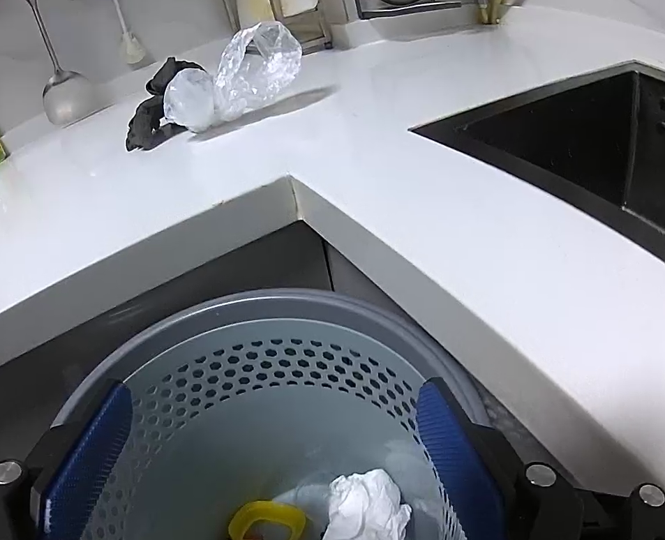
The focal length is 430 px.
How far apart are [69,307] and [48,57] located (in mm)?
615

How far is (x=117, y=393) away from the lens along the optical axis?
0.099m

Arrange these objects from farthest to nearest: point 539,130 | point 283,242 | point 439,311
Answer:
point 539,130, point 283,242, point 439,311

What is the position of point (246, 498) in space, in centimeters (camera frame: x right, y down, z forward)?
(-8.1, 23.2, 38.5)

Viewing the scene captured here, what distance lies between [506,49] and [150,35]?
1.984ft

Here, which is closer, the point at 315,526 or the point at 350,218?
the point at 350,218

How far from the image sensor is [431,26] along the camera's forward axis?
61.6cm

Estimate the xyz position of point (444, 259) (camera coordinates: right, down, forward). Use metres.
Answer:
(0.049, -0.005, 0.186)

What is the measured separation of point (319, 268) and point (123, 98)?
58.8cm

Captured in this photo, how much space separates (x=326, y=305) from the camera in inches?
10.58

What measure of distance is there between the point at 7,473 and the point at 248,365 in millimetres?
260

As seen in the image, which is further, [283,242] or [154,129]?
[154,129]

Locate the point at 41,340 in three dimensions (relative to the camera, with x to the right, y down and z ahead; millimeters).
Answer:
(-192, 47, 236)

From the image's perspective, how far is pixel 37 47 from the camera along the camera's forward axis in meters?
0.547

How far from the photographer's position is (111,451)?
0.091m

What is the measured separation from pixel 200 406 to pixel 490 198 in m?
0.260

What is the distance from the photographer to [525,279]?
0.167m

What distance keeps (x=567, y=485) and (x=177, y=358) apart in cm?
27.2

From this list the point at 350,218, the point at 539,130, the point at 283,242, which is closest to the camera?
the point at 350,218

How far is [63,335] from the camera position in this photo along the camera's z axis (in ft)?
0.809

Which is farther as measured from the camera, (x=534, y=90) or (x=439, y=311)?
(x=534, y=90)

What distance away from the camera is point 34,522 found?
0.180 feet

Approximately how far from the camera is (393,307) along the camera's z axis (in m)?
0.269
